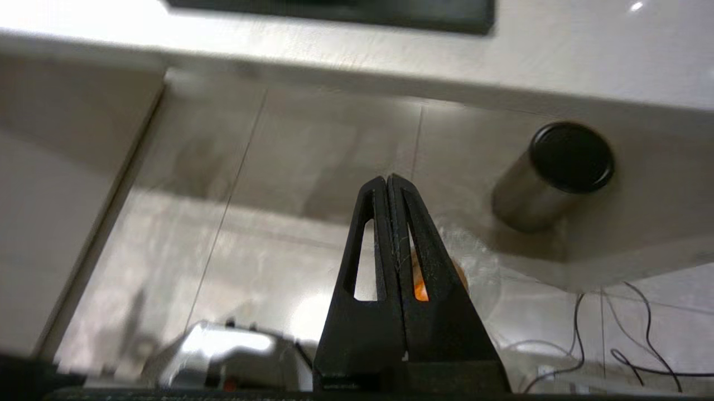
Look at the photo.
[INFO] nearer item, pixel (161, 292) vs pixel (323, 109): Pixel (161, 292)
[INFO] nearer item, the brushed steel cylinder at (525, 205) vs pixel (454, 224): The brushed steel cylinder at (525, 205)
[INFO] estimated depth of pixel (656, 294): 104.7 cm
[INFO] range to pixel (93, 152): 108.8 cm
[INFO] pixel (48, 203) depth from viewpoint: 97.3 cm
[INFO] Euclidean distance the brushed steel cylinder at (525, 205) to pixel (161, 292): 113.3 cm
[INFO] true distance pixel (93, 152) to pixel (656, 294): 174.1 cm
